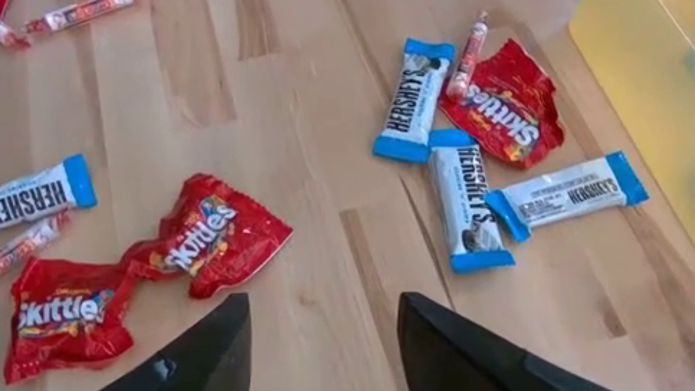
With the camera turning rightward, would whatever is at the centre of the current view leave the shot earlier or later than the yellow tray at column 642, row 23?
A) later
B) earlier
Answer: B
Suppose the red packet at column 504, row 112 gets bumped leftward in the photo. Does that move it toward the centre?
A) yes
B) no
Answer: A
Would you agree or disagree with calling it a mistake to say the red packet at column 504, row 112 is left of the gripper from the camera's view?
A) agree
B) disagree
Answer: A
